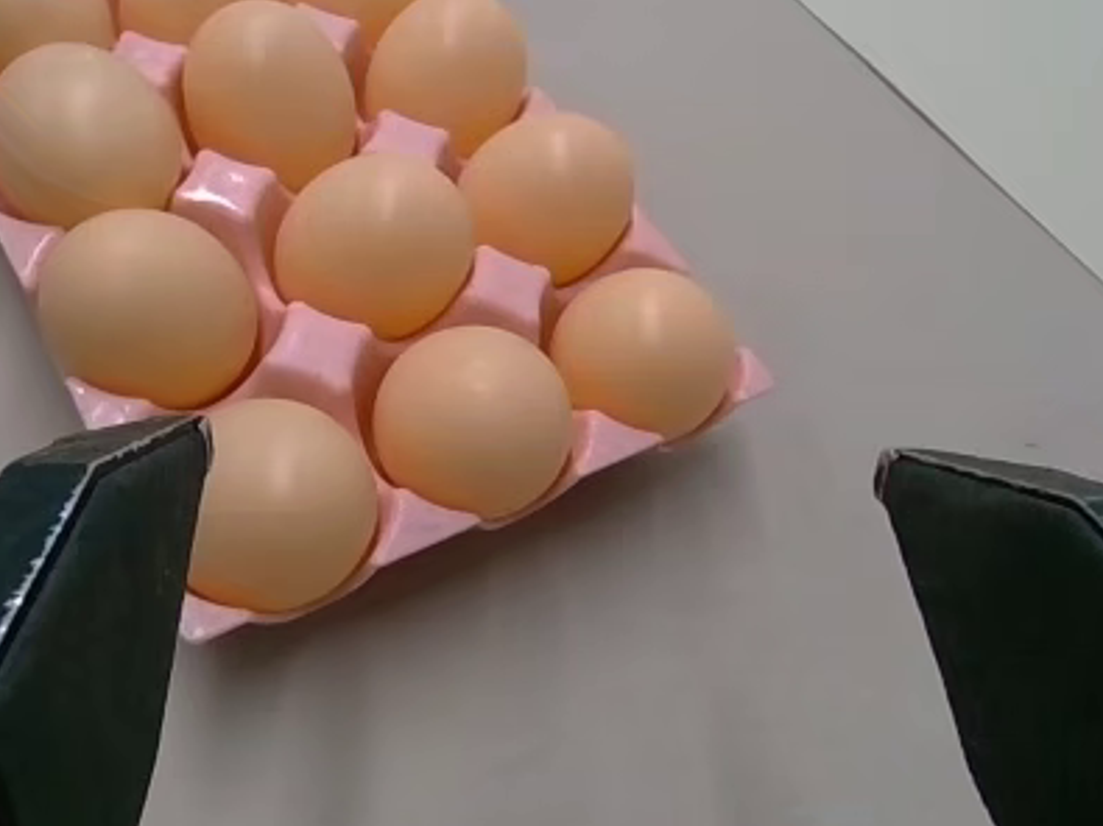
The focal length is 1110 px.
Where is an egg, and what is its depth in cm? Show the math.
Position in the image: (286, 517)
Edges: (274, 610), (302, 406)
Apparent size = sqrt((302 - 274)**2 + (610 - 406)**2) = 206 px
Actual size ~ 3.7 cm
Depth = focal length * actual size / apparent size = 1110 * 3.7 / 206 = 19.9 cm
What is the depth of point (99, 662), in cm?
7.1
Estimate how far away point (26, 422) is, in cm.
24.0
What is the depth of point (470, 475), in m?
0.21
